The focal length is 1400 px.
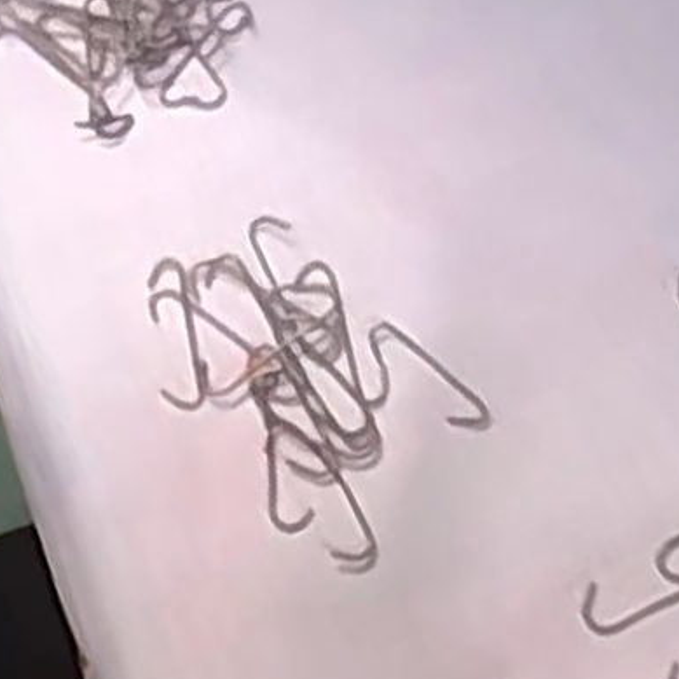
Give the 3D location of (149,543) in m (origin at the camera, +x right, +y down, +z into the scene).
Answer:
(-0.047, 0.050, 0.348)

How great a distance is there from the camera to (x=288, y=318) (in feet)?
1.208

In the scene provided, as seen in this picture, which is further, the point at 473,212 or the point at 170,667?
the point at 473,212

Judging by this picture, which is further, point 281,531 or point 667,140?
point 667,140

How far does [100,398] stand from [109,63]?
9.5cm

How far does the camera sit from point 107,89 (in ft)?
1.247

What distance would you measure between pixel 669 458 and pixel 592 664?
0.184 feet

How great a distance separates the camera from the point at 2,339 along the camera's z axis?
355 millimetres

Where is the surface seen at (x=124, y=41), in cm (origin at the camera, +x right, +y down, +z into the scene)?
(-6.0, -8.4, 38.5)

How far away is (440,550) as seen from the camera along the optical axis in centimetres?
35.4

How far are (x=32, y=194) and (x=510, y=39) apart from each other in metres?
0.141

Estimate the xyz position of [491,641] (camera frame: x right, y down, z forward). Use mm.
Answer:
(37, 74, 351)

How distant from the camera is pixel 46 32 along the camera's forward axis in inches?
15.11

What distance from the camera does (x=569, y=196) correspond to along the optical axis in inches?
15.09

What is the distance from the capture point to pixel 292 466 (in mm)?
357

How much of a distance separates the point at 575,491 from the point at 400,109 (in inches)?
4.50

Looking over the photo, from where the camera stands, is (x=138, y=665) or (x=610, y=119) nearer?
(x=138, y=665)

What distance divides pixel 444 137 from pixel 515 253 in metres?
0.038

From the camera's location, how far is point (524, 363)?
0.370 metres

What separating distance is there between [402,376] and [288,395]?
3.0 cm

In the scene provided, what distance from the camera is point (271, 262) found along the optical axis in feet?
1.218
